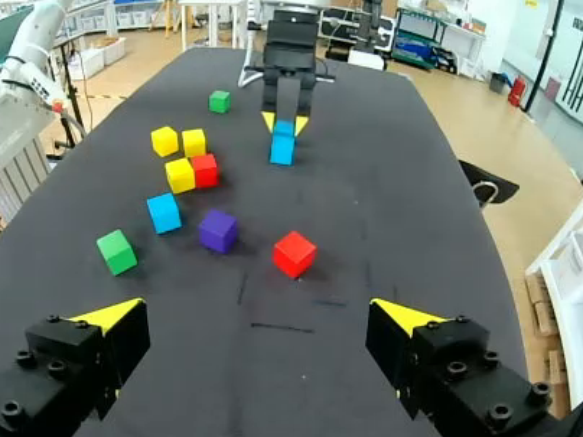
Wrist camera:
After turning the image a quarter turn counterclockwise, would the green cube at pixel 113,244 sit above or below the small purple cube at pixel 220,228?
below
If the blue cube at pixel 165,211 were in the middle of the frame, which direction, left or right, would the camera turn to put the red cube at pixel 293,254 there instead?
right
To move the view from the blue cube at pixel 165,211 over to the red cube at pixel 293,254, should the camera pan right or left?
right
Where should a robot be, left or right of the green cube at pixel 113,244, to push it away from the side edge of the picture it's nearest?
left
